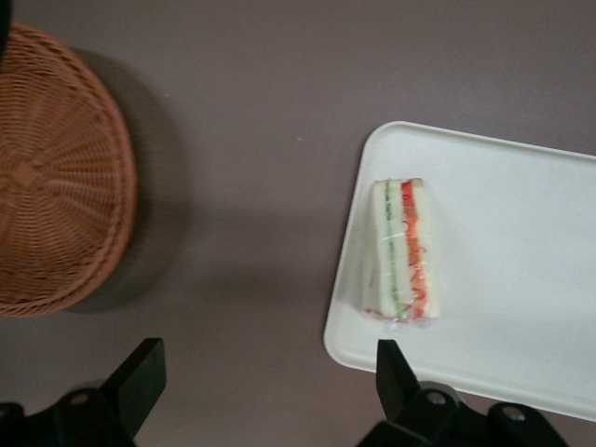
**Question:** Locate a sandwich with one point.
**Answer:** x=401, y=250

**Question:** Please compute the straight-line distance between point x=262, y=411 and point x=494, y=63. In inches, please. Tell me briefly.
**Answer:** Approximately 17.8 in.

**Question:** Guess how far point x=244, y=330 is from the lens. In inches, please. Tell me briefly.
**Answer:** Looks like 16.4 in.

